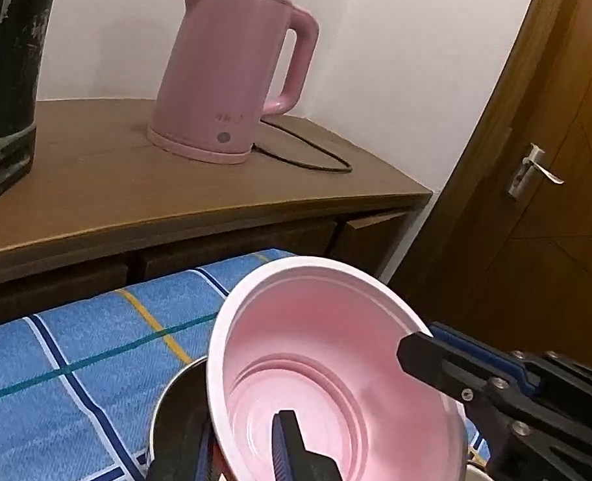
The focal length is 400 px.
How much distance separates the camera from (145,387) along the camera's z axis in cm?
22.8

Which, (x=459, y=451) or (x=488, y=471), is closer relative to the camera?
(x=488, y=471)

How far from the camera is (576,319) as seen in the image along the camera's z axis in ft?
2.700

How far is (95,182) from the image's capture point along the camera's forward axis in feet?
1.118

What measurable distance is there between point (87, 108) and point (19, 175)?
28.6 cm

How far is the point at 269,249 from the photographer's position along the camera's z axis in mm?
449

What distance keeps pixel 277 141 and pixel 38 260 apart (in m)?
0.508

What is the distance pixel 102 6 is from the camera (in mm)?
504

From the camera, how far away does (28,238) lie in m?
0.239

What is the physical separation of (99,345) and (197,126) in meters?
0.300

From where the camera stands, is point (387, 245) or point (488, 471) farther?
point (387, 245)

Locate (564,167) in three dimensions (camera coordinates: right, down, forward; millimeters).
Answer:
(673, -217, 824)

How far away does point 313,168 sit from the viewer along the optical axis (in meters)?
0.619

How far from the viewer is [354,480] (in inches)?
6.01

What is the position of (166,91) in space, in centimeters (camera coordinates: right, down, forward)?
(-15.2, -19.2, 45.4)

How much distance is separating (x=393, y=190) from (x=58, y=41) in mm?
624

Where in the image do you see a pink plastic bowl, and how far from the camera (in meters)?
[337,391], 0.181 meters

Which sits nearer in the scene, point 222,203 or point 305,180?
point 222,203
